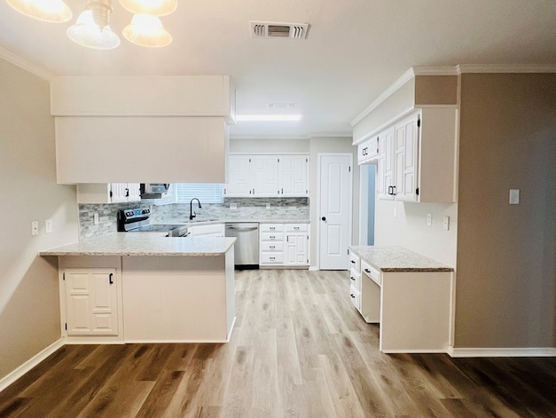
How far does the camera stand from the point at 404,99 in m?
2.74

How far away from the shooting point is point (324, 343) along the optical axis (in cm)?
290

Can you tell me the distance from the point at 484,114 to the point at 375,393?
236 centimetres

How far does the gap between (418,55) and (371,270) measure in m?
1.89

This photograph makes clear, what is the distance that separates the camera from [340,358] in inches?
104

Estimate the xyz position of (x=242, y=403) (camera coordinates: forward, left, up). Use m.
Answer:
(2.08, 0.24, -1.32)

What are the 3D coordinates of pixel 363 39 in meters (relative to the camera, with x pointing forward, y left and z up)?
(2.05, -0.57, 1.14)

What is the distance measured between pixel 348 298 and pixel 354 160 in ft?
8.18

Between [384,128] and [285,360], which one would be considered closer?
[285,360]

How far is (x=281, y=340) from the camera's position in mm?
2947

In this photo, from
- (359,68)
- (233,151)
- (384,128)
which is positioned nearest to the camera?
(359,68)

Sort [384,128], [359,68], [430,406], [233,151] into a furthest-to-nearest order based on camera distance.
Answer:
1. [233,151]
2. [384,128]
3. [359,68]
4. [430,406]

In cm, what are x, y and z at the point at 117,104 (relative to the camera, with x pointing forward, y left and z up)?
(276, 145, 94)

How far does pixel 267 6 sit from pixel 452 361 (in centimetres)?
298

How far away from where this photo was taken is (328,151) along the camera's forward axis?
17.9 feet

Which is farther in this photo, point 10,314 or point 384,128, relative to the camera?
point 384,128

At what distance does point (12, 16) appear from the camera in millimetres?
1792

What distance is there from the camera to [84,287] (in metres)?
2.88

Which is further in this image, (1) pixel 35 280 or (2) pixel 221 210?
(2) pixel 221 210

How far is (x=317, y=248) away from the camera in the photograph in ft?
18.2

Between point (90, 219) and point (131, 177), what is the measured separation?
2.93ft

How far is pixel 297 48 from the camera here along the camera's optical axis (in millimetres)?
2171

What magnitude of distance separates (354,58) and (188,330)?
9.12ft
